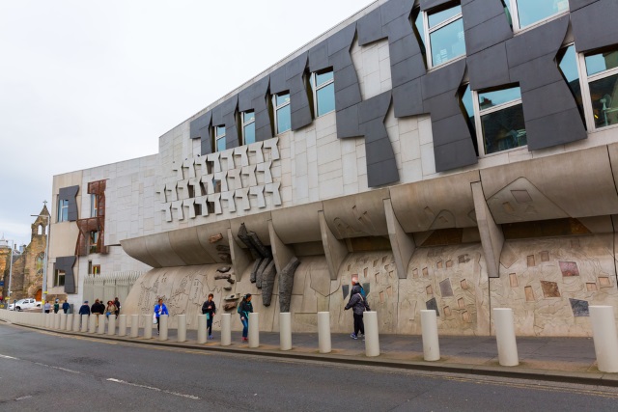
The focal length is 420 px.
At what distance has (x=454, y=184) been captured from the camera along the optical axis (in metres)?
12.7

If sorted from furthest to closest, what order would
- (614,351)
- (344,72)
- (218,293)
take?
(218,293), (344,72), (614,351)

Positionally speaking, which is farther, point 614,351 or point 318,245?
point 318,245

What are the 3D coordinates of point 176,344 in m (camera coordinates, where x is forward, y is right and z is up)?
(14.24, -4.51, -4.72)

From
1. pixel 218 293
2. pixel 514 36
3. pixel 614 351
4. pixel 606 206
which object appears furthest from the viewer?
pixel 218 293

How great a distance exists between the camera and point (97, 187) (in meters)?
43.5

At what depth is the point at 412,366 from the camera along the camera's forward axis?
837 centimetres

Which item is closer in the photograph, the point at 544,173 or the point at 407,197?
the point at 544,173

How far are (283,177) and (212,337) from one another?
8.08 m

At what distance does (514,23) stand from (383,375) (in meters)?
11.3

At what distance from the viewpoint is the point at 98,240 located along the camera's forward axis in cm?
4253

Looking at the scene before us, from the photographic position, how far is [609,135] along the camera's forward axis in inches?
432

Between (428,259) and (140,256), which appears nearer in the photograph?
(428,259)

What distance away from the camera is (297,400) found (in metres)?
6.41

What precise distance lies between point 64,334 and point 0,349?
647 centimetres

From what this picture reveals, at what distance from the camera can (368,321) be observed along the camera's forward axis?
9.68m

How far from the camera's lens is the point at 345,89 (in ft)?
57.8

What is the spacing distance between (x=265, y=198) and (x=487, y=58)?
11.9 m

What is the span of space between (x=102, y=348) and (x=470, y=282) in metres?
12.4

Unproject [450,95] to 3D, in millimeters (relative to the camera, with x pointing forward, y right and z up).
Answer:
(14125, 4760, 3737)

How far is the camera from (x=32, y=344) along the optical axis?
53.9 feet

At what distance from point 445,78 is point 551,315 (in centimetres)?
813

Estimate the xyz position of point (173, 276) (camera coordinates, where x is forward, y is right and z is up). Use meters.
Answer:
(24.94, -8.06, -4.19)
